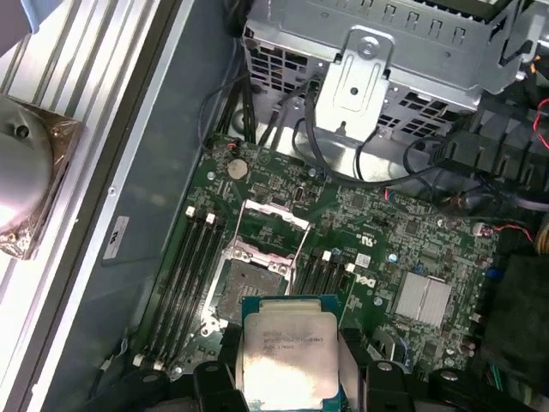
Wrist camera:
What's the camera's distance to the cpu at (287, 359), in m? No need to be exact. Maybe 0.15 m.
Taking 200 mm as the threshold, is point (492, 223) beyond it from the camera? yes
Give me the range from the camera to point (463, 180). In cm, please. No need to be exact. 32 cm.
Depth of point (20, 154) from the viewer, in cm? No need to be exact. About 32 cm.
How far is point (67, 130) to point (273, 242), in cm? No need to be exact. Looks like 25 cm.
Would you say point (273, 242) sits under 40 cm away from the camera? yes
